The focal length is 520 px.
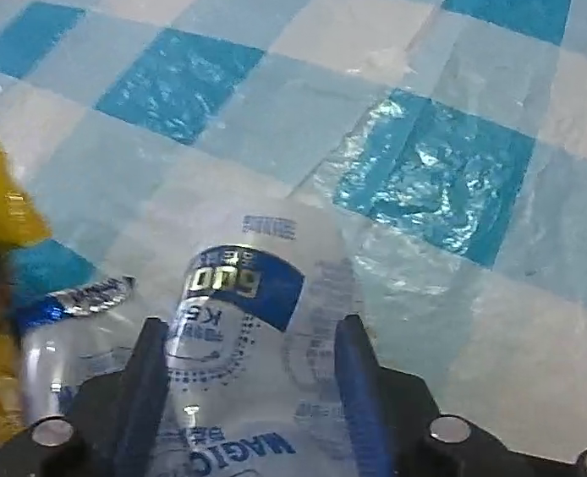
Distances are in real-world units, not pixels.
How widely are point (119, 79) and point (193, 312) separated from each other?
0.147 meters

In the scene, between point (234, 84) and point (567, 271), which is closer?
point (567, 271)

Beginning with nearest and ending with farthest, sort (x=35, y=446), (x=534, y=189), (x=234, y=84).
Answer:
1. (x=35, y=446)
2. (x=534, y=189)
3. (x=234, y=84)

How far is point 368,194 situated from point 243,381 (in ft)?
0.285

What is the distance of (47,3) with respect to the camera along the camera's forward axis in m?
0.260

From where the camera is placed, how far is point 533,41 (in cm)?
19.3

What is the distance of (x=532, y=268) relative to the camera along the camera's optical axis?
0.149 meters

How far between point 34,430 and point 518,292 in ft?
0.433

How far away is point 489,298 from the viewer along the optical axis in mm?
147

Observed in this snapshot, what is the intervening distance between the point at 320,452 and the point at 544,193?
116 mm

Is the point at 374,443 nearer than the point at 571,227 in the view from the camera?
Yes

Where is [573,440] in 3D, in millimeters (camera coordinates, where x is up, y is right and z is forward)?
(-57, 78, 123)

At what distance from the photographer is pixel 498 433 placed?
128 mm

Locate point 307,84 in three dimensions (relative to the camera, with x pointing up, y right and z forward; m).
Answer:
(0.059, 0.006, 0.197)

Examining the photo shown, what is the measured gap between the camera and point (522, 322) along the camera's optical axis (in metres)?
0.141

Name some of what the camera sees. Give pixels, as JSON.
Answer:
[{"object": "clear blue-print wrapper", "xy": [248, 404]}]

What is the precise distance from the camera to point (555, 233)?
0.503 feet

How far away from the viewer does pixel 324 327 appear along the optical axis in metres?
0.116
